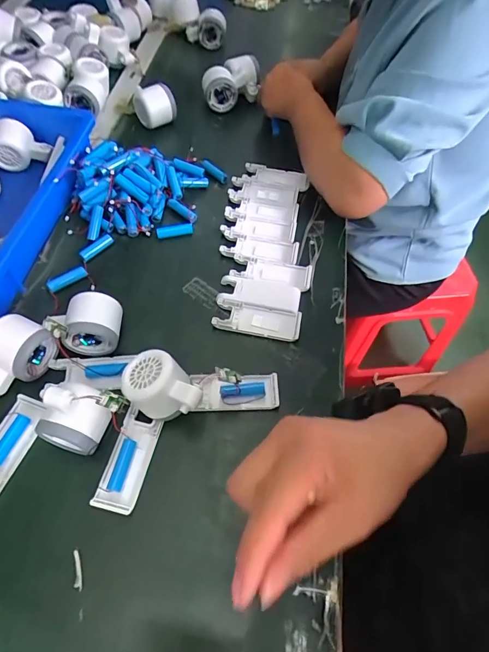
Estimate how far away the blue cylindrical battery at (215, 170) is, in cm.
61.4
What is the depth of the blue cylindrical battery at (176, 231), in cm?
55.3
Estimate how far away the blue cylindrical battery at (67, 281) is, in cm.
49.8
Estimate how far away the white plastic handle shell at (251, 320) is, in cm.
48.3
